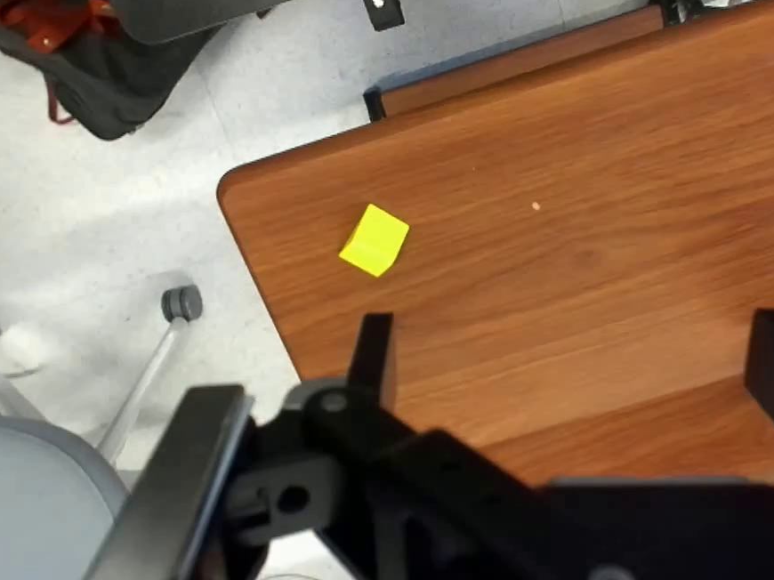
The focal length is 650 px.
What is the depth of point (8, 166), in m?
1.105
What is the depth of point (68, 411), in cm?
128.8
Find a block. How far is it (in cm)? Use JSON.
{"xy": [372, 247], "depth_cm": 42.1}
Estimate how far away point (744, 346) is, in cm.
47.4
